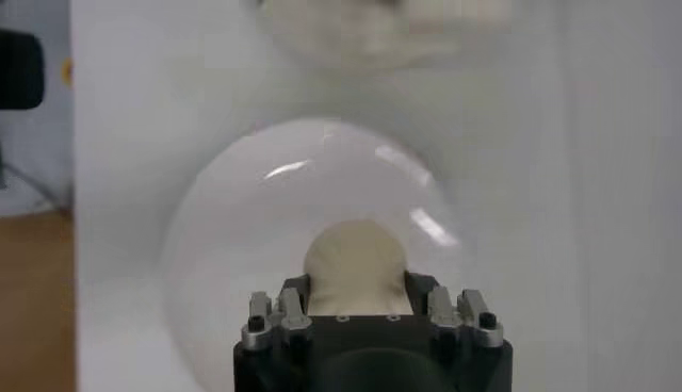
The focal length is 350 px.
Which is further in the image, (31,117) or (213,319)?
(31,117)

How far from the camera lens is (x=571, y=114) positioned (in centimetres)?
48.1

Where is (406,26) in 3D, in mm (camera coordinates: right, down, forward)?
(77, -216, 428)

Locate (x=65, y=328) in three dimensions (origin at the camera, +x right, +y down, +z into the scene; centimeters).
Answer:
(-76.3, 34.5, 95.2)

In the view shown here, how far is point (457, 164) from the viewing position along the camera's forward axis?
1.425 ft

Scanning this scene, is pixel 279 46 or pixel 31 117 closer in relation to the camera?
pixel 279 46

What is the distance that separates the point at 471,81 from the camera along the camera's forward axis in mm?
447

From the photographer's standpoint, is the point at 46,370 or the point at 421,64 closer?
the point at 421,64

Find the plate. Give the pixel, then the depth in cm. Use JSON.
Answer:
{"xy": [236, 245], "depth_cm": 35.7}

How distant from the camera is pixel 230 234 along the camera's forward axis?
13.99 inches

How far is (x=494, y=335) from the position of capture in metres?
0.152

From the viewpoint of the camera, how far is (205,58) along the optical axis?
0.369 metres

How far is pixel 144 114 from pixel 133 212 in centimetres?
9.9

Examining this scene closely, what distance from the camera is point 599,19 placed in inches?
19.80

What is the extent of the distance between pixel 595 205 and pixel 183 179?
1.714 ft

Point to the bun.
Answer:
[354, 265]

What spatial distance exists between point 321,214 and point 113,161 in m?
0.212

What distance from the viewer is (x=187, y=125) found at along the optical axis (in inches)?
14.18

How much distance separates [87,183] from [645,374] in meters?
0.727
